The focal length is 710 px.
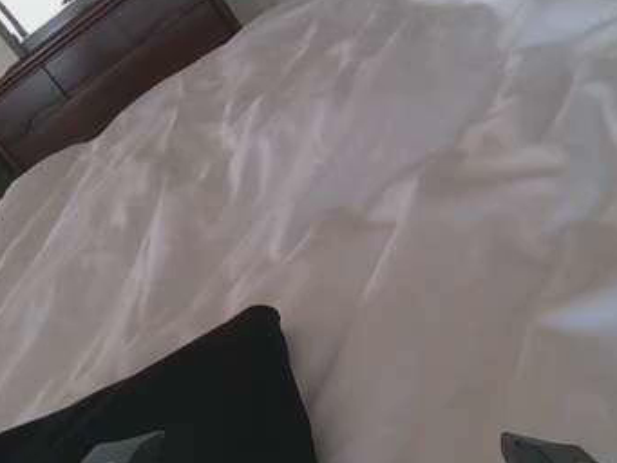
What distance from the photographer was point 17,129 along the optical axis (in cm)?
299.1

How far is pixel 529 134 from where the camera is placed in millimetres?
411

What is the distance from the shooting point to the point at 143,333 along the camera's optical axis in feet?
1.595

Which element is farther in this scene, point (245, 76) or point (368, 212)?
point (245, 76)

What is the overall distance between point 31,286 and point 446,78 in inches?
18.25

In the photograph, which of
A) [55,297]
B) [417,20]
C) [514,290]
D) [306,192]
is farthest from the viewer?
[417,20]

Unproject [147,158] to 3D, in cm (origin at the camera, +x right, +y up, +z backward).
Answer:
(-20.5, 9.2, -91.4)

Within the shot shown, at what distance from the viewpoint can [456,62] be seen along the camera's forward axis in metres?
0.579

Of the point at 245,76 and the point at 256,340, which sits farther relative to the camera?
the point at 245,76

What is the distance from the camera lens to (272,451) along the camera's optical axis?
0.277 meters

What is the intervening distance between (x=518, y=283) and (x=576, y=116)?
5.17 inches

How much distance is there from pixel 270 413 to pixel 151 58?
2849 millimetres

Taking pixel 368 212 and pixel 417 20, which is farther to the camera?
pixel 417 20

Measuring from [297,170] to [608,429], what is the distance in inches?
14.72

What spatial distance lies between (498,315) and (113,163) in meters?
0.890

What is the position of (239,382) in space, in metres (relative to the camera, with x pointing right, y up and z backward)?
(-0.031, -0.069, -0.320)

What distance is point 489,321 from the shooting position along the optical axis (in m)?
0.302

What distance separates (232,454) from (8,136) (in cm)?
301.9

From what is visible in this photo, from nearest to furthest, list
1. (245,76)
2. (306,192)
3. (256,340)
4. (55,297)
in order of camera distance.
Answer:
(256,340) < (306,192) < (55,297) < (245,76)

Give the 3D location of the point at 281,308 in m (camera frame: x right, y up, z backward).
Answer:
(-0.015, -0.044, -0.403)

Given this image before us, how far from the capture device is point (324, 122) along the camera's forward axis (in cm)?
60.6

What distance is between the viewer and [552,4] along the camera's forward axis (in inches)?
21.20

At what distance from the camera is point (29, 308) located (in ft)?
2.220
